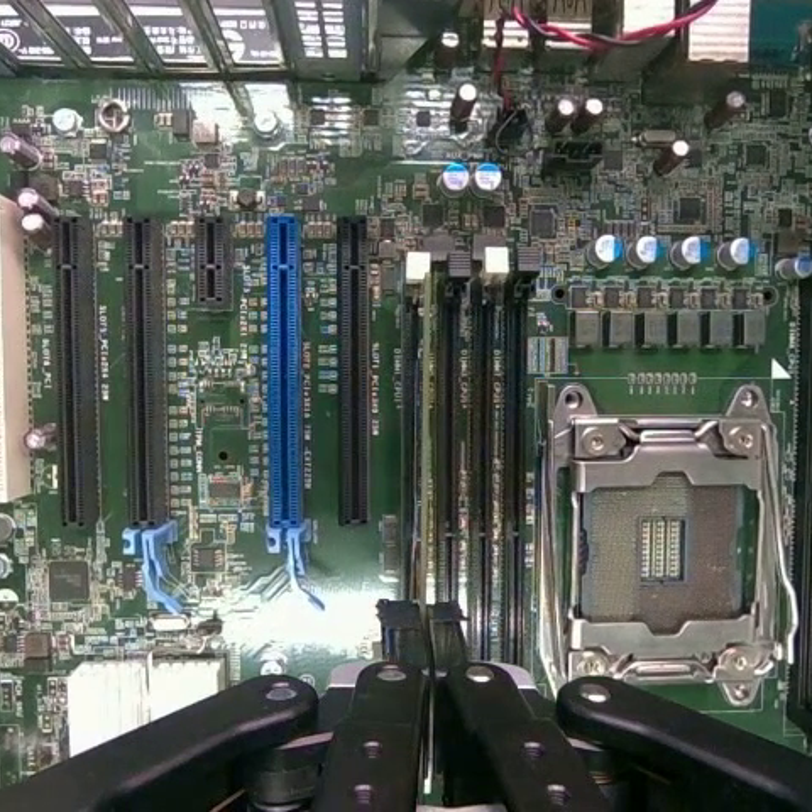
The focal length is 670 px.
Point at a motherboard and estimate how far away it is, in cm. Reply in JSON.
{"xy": [285, 359], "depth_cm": 19.9}
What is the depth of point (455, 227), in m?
0.202
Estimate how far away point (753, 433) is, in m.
0.205
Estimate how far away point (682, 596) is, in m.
0.208
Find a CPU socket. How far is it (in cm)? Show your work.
Pixel: (660, 542)
Edges: (665, 681), (668, 416)
Size in pixels = √((668 − 665)² + (681 − 416)²) = 265 px
Physical size ≈ 8.3 cm
Distance from the camera = focal length × physical size ÷ size in pixels = 670 × 8.3 ÷ 265 = 21.0 cm
